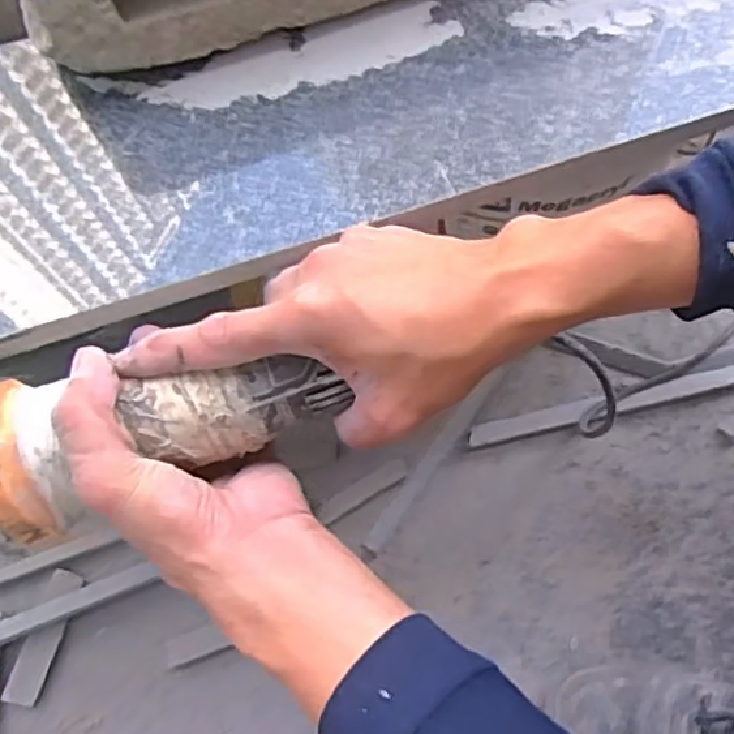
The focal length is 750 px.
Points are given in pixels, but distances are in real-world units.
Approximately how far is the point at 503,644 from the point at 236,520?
1.169 ft

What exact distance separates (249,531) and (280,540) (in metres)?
0.01

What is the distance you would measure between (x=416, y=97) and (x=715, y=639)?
1.609ft

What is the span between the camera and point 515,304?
313 millimetres

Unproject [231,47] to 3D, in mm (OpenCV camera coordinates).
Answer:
(-70, -172, 430)

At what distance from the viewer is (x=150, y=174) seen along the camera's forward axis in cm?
41.1

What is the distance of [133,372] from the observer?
0.36 m

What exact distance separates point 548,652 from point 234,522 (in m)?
0.37

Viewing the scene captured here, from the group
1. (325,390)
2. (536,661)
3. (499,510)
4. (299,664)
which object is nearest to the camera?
(299,664)

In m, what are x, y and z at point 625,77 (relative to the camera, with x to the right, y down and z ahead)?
(0.143, -0.159, 0.405)

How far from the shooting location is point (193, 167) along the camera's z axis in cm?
41.0

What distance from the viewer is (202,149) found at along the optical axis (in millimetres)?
414

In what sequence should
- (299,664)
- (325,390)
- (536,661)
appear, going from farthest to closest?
(536,661), (325,390), (299,664)

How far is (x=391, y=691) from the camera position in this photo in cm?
31.0

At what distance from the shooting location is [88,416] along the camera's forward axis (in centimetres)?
34.2

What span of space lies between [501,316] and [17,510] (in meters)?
0.23

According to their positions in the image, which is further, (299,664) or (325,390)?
(325,390)

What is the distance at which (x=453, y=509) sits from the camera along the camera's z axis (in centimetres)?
66.6

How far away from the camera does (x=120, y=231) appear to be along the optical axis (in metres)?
0.40

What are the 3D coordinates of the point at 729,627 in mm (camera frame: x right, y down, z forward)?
(306, 221, 590)

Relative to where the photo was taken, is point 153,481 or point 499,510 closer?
point 153,481

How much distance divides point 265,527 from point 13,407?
12.6 centimetres

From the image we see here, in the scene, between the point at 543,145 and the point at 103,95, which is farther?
the point at 103,95
